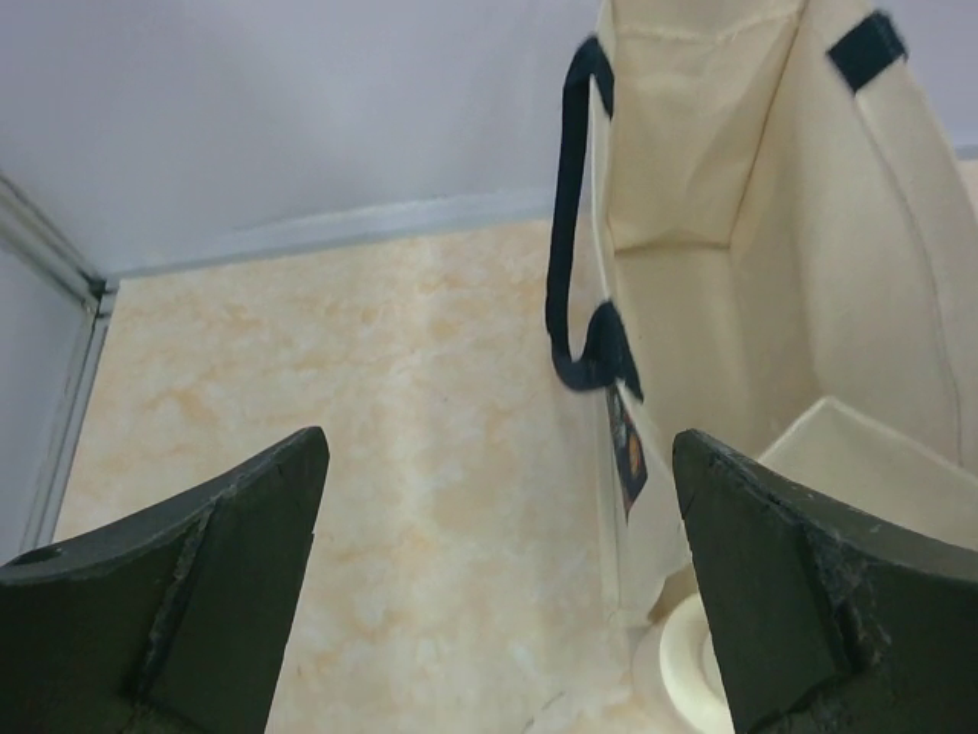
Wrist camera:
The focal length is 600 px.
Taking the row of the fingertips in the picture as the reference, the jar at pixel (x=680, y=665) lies below it.
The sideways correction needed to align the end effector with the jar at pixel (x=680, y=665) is 3.4 inches to the right.
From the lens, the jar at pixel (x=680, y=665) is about 11.0 inches away.
